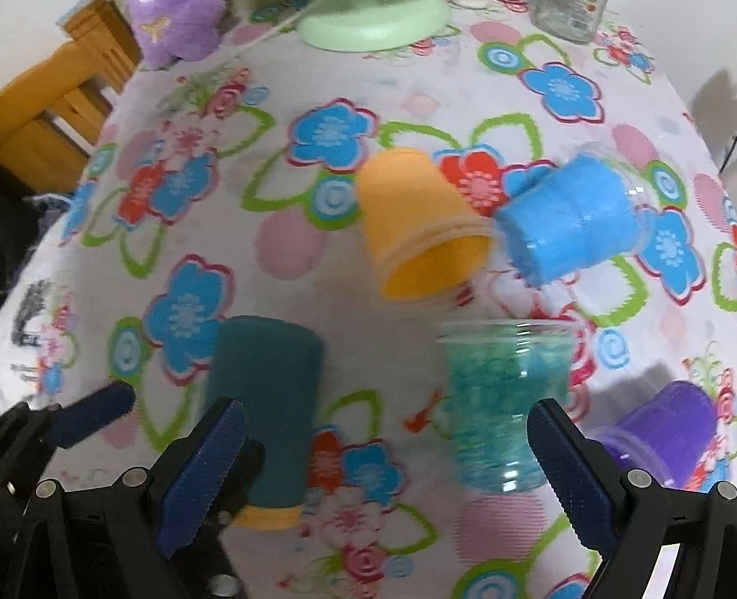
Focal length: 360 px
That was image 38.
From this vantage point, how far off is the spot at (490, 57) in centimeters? 27.9
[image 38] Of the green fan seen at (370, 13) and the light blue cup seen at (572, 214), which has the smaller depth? light blue cup
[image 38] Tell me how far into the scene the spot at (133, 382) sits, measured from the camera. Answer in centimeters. 23.4
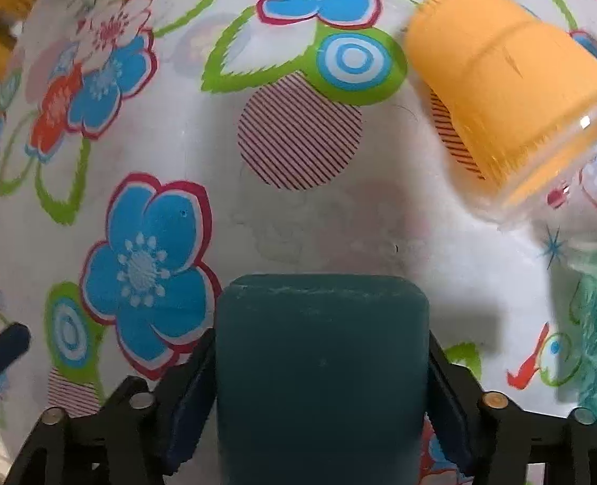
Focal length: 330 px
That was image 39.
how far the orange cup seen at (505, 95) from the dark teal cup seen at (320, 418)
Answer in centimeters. 10.4
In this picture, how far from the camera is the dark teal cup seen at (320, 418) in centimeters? 7.8
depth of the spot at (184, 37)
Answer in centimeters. 15.5
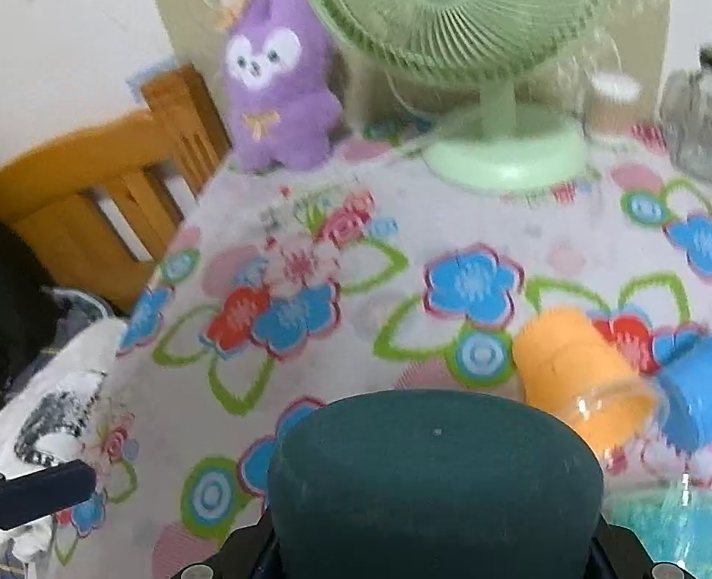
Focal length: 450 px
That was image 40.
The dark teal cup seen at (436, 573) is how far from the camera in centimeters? 5.9
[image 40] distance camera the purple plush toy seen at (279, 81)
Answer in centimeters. 44.2
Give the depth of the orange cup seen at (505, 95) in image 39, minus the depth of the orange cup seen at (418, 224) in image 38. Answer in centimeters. -9.1
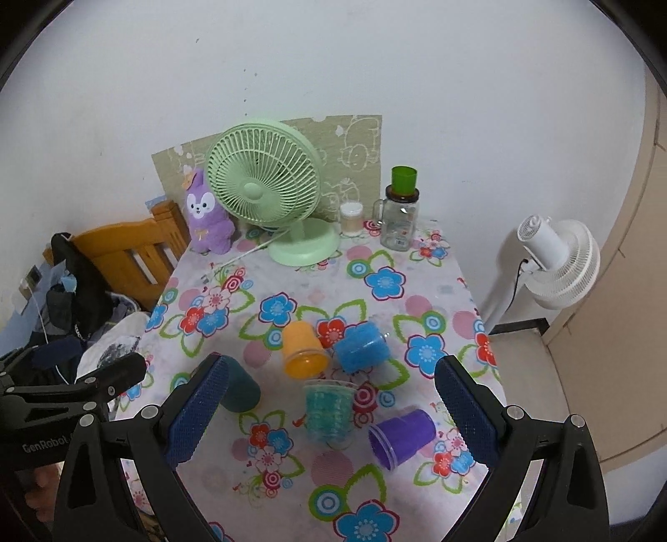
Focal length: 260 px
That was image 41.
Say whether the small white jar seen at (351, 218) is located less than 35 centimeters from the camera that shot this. Nope
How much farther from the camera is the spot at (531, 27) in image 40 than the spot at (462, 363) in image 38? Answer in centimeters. 9.6
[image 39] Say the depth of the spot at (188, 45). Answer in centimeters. 15.3
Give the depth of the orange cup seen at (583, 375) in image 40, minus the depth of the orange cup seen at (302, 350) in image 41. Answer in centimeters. -15.3
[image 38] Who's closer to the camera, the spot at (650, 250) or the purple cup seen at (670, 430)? purple cup seen at (670, 430)
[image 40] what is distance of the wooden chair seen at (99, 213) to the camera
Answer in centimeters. 72.8
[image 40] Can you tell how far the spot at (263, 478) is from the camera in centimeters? 27.0
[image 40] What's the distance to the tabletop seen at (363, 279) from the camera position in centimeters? 36.6
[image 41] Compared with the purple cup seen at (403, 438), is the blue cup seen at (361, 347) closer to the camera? Nope
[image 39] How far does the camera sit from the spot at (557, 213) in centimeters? 11.2
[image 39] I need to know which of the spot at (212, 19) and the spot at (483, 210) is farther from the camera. spot at (212, 19)
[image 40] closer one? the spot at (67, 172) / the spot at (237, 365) spot at (237, 365)
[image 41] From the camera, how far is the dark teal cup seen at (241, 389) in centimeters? 31.6
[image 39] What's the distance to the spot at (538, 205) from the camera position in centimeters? 11.4
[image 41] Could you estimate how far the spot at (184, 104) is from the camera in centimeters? 42.3
